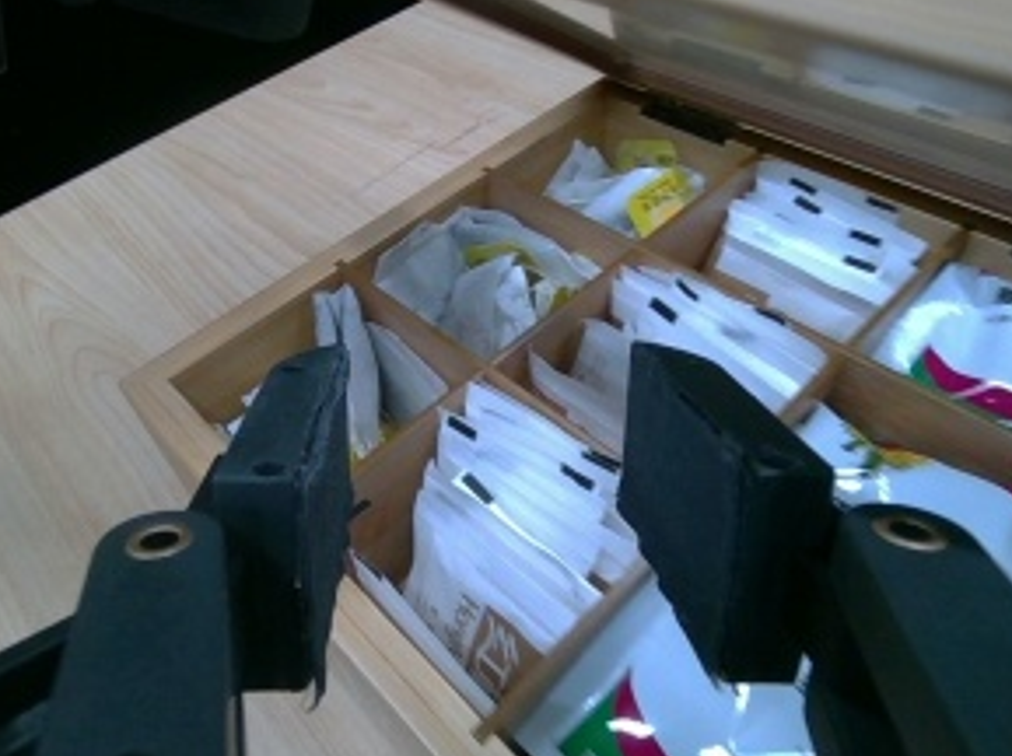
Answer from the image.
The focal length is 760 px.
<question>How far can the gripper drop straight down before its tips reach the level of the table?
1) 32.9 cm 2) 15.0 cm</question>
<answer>2) 15.0 cm</answer>
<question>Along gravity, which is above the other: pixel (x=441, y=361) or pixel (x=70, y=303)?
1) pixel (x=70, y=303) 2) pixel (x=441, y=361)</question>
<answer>2) pixel (x=441, y=361)</answer>
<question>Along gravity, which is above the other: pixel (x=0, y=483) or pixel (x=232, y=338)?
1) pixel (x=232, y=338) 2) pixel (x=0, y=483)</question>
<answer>1) pixel (x=232, y=338)</answer>
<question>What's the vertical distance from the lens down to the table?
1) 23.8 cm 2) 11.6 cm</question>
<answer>1) 23.8 cm</answer>
